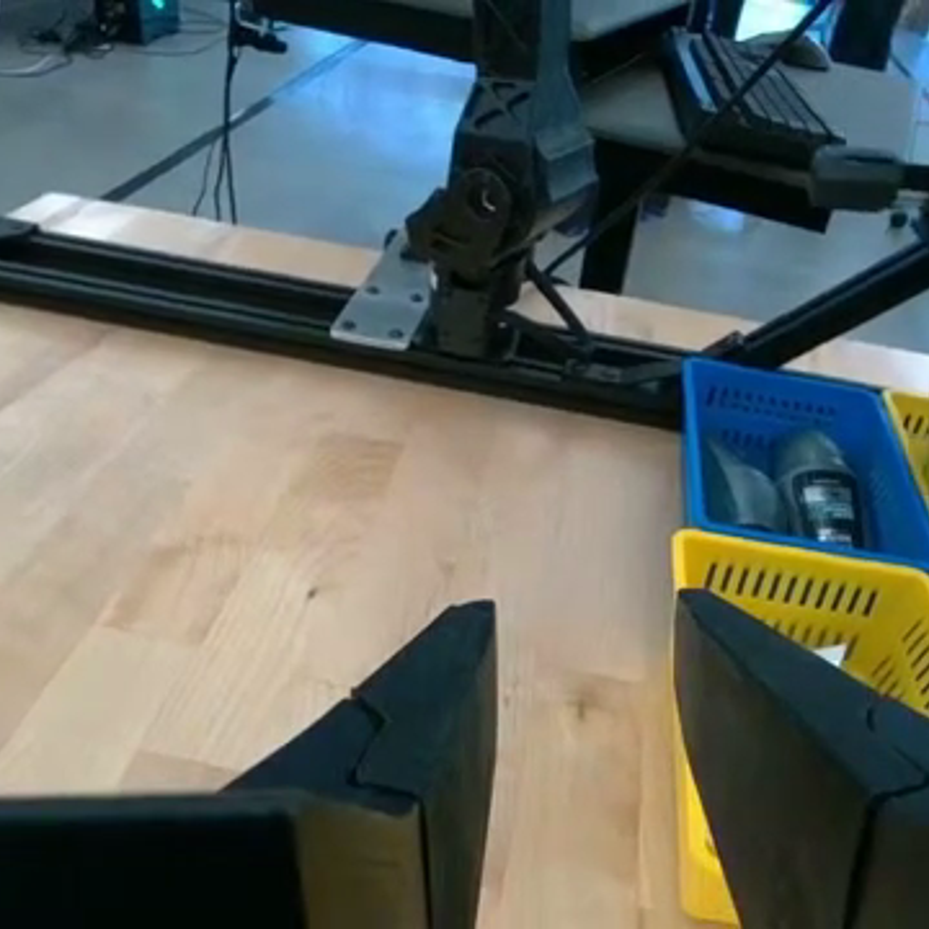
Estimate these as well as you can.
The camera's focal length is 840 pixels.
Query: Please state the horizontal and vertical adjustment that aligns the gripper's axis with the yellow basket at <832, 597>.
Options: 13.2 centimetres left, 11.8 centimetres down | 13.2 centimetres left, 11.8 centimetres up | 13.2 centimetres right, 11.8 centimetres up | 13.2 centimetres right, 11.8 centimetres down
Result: 13.2 centimetres right, 11.8 centimetres down
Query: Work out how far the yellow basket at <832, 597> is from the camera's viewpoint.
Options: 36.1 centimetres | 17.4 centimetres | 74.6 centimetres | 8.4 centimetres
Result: 36.1 centimetres
